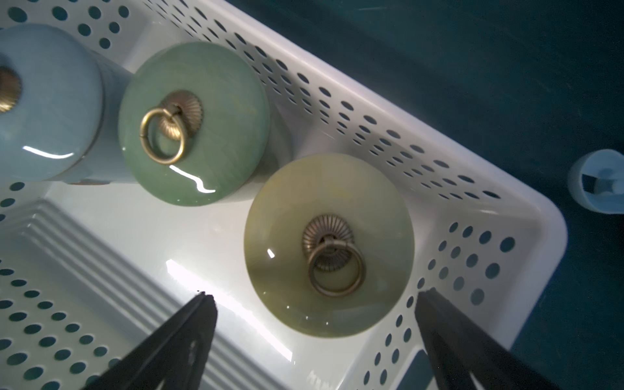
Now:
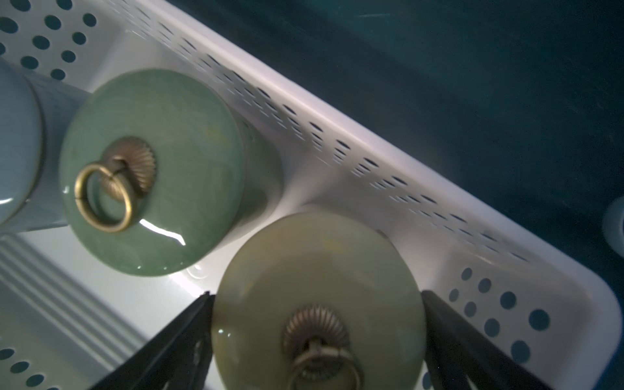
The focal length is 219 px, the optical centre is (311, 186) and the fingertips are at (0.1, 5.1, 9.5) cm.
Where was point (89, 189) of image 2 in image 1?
[149, 130]
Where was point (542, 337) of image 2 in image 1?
[509, 256]
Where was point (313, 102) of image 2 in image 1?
[324, 67]
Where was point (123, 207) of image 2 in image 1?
[177, 144]
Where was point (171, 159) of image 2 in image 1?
[214, 107]
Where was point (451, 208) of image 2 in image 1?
[436, 154]
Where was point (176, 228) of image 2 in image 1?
[217, 163]
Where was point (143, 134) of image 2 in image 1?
[193, 89]
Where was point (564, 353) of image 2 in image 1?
[523, 262]
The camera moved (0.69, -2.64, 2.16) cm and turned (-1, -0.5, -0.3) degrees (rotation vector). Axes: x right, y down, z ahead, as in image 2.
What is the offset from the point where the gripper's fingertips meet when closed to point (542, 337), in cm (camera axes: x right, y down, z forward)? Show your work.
In image 1: (509, 256)
Lens distortion: small
Without the rotation = (509, 256) rotated by (1, 0.5, 0.3) degrees = (511, 253)
Disparity in y = 253 - 337 = -84 px
Pixels from centre = 253 - 186 = 67 px
Depth = (focal length * move down - pixels from centre * move ahead) / disparity = (219 * (-2.64) - 67 * 2.16) / (-84) = (-578.16 - 144.72) / (-84) = -722.88 / (-84) = 8.6 cm
Right of the camera ≈ 9.1 cm
Down from the camera ≈ 5.6 cm
Offset = (right, down, depth) - fingertips = (9.1, 5.6, 8.6) - (0.1, 5.1, 9.5) = (9.0, 0.5, -0.9) cm
Between the fingers? no
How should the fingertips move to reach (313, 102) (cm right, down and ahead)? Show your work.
In image 1: (324, 67)
Lens distortion: small, but non-square pixels can throw off triangulation
Depth by eye ≈ 8.3 cm
Right of the camera ≈ 0.1 cm
Down from the camera ≈ -3.0 cm
Offset = (right, down, depth) - fingertips = (0.1, -3.0, 8.3) - (0.1, 5.1, 9.5) = (0.0, -8.1, -1.2) cm
Between the fingers? no
